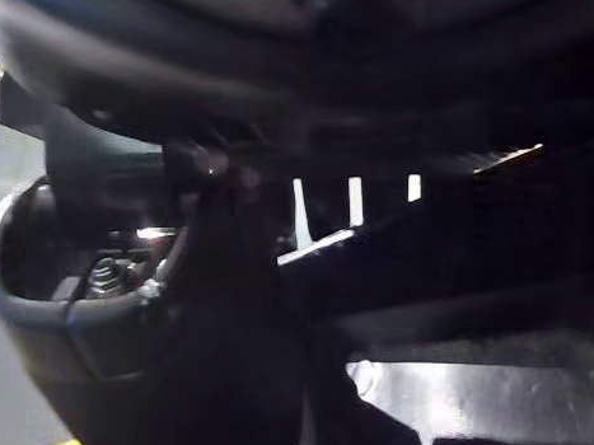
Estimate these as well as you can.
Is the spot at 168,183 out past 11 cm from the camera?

No.

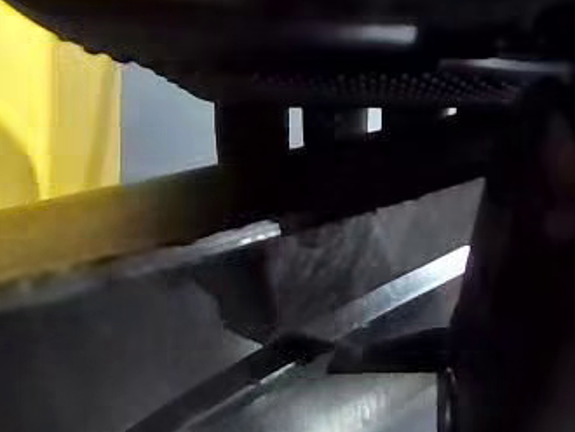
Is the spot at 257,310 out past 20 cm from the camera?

No.

